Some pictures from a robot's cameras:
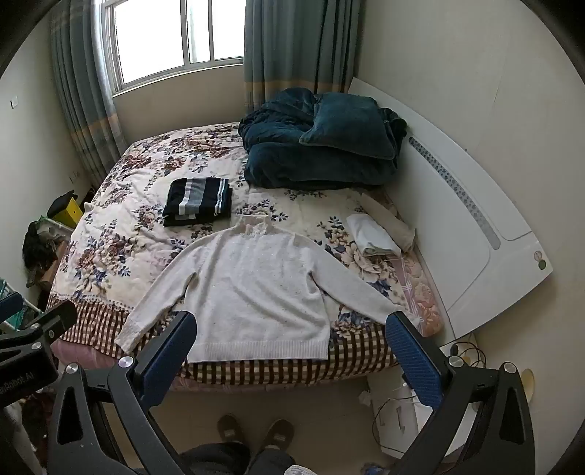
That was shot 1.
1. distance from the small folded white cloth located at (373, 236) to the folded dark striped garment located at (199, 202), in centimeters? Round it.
74
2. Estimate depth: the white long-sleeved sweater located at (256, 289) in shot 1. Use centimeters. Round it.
73
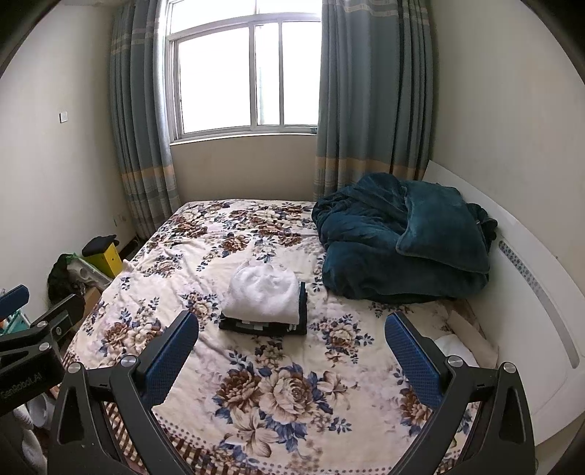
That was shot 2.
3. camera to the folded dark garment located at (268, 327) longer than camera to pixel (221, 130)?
no
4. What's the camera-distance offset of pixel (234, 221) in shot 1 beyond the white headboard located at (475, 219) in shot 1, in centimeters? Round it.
35
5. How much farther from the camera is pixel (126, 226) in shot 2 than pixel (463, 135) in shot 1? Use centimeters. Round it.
154
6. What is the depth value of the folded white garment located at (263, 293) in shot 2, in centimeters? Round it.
90
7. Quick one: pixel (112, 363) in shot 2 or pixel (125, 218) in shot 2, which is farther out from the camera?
pixel (125, 218) in shot 2
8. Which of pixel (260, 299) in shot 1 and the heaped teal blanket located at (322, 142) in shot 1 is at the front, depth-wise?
pixel (260, 299) in shot 1
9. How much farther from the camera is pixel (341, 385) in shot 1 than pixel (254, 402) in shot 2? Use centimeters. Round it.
36
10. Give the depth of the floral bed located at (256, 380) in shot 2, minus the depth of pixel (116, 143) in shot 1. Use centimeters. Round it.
-90
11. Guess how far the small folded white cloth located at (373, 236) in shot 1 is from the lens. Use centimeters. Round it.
87
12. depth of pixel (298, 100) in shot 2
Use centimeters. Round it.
185
